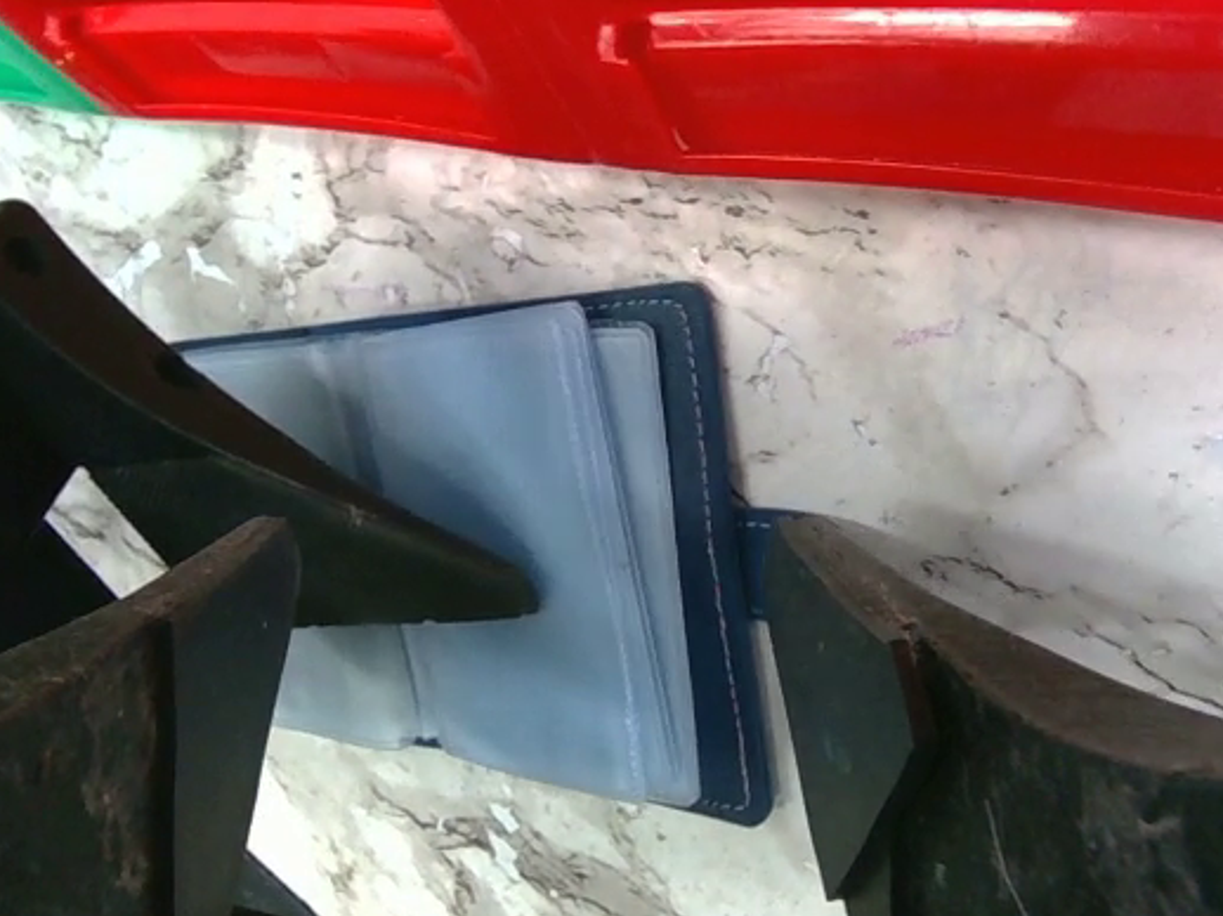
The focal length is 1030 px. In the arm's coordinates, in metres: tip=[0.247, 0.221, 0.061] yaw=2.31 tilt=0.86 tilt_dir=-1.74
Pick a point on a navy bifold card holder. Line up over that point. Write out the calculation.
Navy bifold card holder: pixel (525, 416)
Where the gripper would land: (678, 466)
Offset right in the image ≈ -0.029 m
Offset up in the image ≈ 0.006 m
Image right, in the arm's axes = (cos(yaw), sin(yaw)) = (cos(2.31), sin(2.31)) = (-0.674, 0.739)
Image up, in the arm's axes = (-sin(yaw), cos(yaw)) = (-0.739, -0.674)
Move = offset right × image right + offset up × image up = -0.029 × (-0.674, 0.739) + 0.006 × (-0.739, -0.674) = (0.015, -0.025) m
Target = tip + move = (0.247, 0.221) + (0.015, -0.025) = (0.262, 0.196) m
Distance to move = √(0.015² + (-0.025)²) = 0.029 m
Lined up before the move (within 0.02 m)? 0.029 ≥ 0.02, so no
